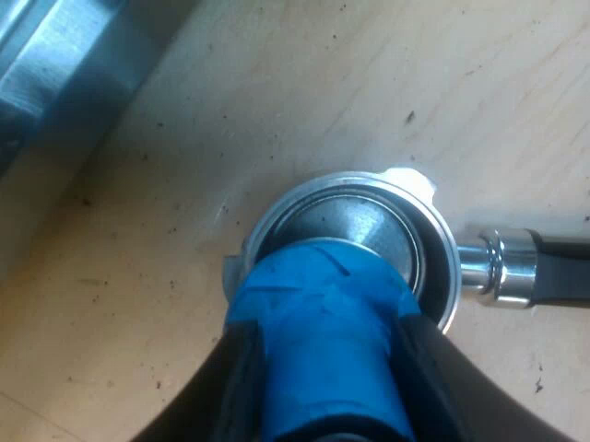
**If I'm looking through this camera, how far away is the metal holder located at (433, 230)? Round it.**
about 16 cm

**What's the straight distance from the wooden table located at (276, 92) over to the metal holder located at (433, 230)? Round it.**
about 7 cm

**For this image, determine the depth of the wooden table located at (276, 92). Round it.**
about 18 cm

